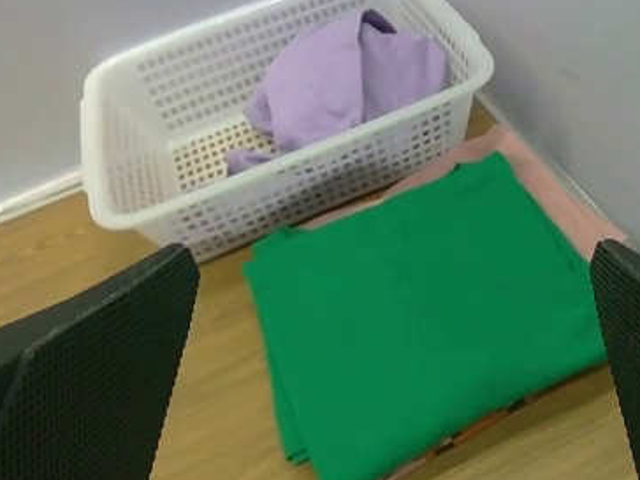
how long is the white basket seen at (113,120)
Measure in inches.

Estimated 14.1 inches.

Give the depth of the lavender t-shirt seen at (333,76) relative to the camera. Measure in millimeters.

Roughly 654 millimeters.

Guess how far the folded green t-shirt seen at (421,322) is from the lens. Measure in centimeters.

About 48.6 centimeters.

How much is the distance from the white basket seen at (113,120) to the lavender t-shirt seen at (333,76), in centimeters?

~20.6 centimeters

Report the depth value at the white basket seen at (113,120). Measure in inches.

Depth: 25.1 inches.

